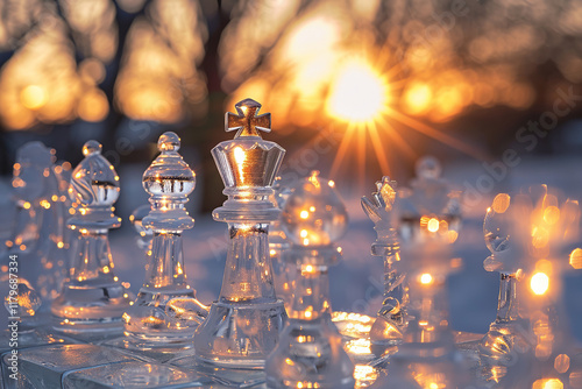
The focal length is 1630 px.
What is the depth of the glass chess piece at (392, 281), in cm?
62.3
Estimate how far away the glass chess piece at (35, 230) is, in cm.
74.7
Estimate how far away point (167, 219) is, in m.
0.623
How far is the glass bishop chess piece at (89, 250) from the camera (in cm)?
67.2
